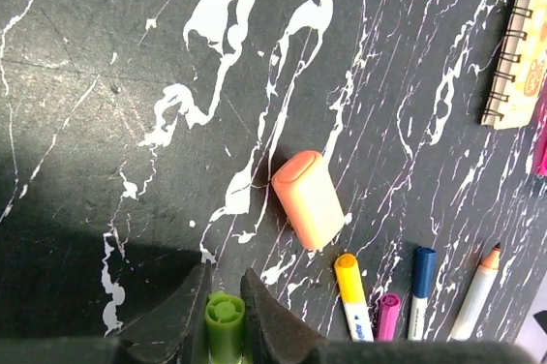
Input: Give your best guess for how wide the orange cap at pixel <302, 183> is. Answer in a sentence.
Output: The estimated width of the orange cap at pixel <302, 183> is 0.9 inches.
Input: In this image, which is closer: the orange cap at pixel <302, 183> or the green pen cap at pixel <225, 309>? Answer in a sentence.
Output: The orange cap at pixel <302, 183> and the green pen cap at pixel <225, 309> differ in depth, and the closer of them is the green pen cap.
